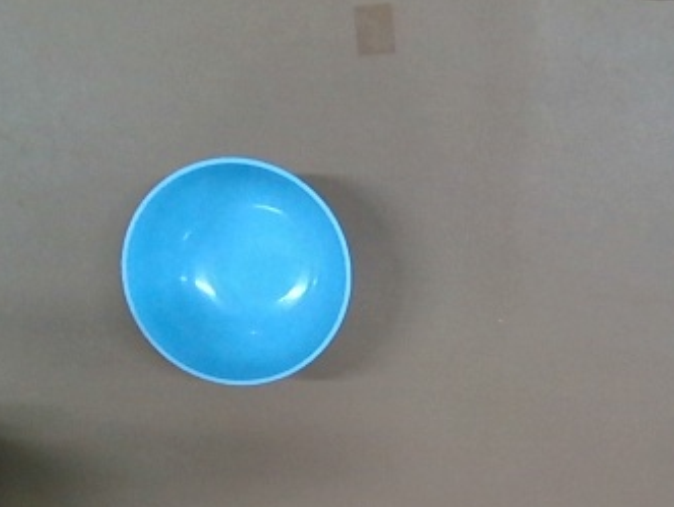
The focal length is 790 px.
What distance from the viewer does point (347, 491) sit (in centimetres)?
54.2

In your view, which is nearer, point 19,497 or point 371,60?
point 371,60

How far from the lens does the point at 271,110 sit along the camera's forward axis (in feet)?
1.733

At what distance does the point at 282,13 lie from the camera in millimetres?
522

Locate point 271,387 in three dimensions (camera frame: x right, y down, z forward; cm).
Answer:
(-4.3, 9.2, 54.2)

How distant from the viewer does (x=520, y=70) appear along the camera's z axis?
50.7 cm

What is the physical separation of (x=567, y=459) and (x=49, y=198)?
15.20 inches

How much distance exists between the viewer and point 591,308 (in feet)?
1.680

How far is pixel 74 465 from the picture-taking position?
1.846 feet

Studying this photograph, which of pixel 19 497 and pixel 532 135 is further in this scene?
pixel 19 497

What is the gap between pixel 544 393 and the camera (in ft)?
1.706

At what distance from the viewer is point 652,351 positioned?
509 mm

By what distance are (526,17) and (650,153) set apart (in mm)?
118

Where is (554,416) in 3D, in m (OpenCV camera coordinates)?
(0.149, 0.111, 0.520)

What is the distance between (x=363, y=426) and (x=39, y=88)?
0.985 ft

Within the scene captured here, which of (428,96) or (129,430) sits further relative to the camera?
(129,430)

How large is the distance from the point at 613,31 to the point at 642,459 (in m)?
0.286

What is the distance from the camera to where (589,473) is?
52.0cm

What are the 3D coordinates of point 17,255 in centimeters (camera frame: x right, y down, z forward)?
(-20.7, 0.3, 55.5)

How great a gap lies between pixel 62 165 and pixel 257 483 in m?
0.246

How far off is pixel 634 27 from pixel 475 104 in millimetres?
111
